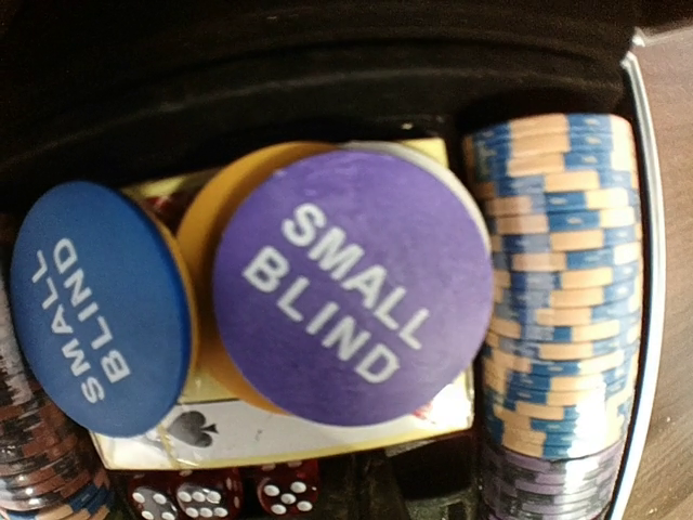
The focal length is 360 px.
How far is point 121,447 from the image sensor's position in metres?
0.07

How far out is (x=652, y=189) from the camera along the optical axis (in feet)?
0.22

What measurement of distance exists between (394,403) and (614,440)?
0.175 feet

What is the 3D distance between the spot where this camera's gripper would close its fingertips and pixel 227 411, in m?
0.04

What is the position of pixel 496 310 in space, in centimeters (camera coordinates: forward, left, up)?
(7.0, -2.9, -0.8)

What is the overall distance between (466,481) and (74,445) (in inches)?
4.12

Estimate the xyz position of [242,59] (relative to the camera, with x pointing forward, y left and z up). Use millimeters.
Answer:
(50, 18, 34)

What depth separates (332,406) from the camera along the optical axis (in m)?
0.06

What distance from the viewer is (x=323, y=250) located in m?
0.06

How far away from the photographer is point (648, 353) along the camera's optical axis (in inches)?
2.94

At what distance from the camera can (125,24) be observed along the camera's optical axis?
0.141 feet

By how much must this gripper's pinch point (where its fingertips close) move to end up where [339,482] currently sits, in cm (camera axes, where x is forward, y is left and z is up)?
(-2.1, 0.5, 0.6)

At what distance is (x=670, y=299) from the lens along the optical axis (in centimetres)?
11.1

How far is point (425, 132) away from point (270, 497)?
0.10 metres

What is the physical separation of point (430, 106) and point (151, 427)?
8.0 cm

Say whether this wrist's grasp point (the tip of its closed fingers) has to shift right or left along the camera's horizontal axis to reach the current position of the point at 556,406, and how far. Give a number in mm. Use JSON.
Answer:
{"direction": "right", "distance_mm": 39}

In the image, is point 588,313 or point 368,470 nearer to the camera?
point 588,313

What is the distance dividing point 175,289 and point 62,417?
57mm

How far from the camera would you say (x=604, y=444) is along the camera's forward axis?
6.1 centimetres

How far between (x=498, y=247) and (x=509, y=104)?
0.096ft

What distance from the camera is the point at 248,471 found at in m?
0.08

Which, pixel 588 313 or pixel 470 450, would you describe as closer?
pixel 588 313

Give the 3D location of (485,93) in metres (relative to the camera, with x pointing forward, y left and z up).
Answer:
(0.061, -0.025, 0.034)
